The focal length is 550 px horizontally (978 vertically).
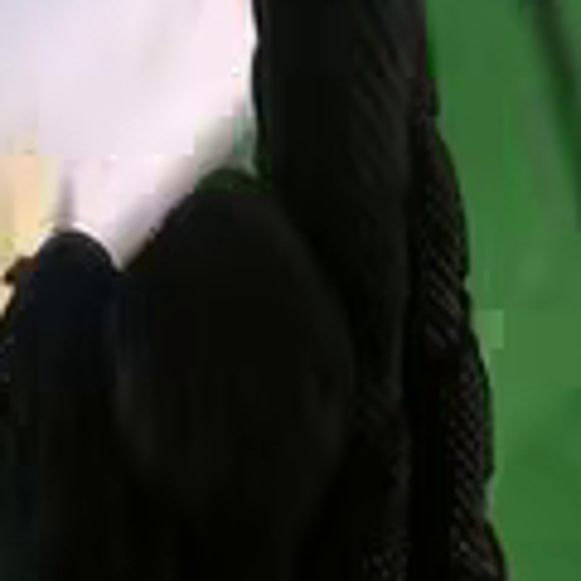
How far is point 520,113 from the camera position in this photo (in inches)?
50.38

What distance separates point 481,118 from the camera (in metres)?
1.29

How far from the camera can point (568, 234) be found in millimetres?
1283

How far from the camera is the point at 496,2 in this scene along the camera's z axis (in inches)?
50.08

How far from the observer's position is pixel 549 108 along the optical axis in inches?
50.08

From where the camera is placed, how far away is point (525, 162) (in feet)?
4.21
